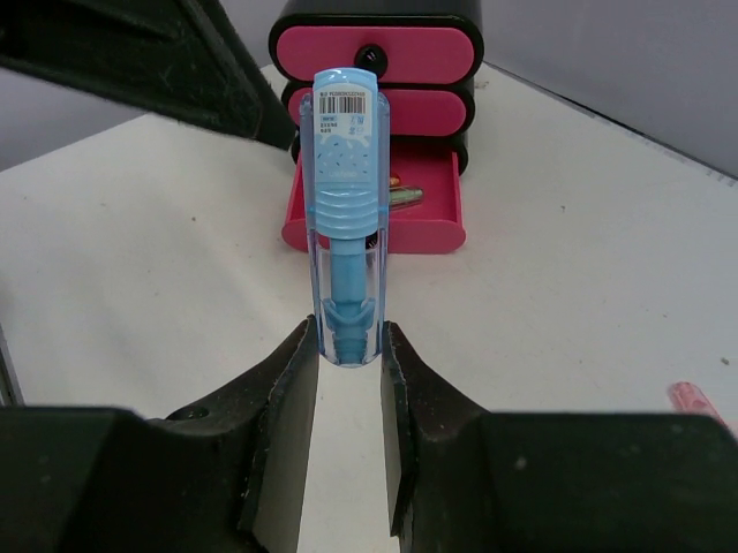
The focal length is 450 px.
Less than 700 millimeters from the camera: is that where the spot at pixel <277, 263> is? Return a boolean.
true
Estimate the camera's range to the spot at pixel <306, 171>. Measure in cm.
Looks like 13.4 centimeters.
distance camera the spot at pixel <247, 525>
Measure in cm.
Roughly 6.8 centimeters.
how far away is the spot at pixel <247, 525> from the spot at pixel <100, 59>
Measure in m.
Somewhere around 0.137 meters.
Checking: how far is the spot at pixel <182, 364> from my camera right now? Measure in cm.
Roughly 39.5 centimeters.
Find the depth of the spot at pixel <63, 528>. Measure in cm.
Its depth is about 3.0 centimeters.
